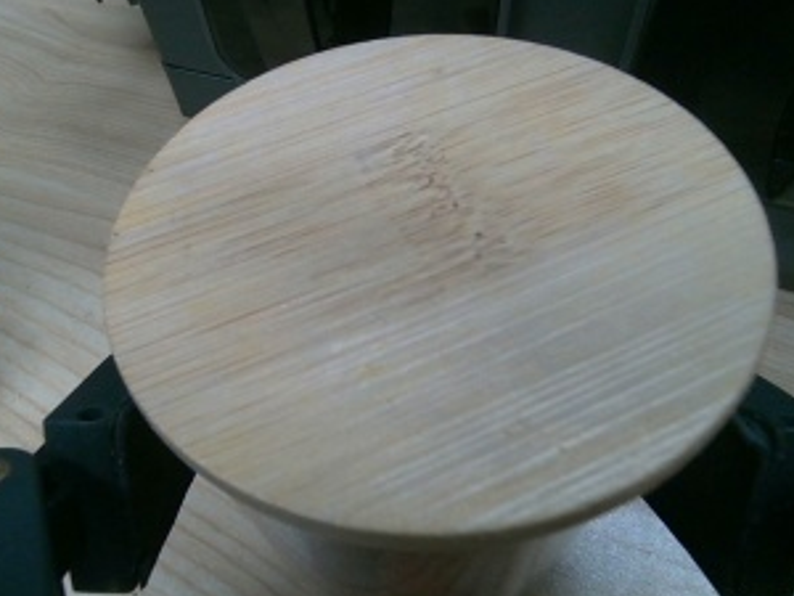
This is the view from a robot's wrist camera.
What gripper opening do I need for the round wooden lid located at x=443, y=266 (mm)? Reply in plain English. Side to side, the width of the round wooden lid located at x=443, y=266 is about 55 millimeters.
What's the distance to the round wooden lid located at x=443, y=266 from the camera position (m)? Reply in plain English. The distance between the lens and the round wooden lid located at x=443, y=266 is 0.051 meters.
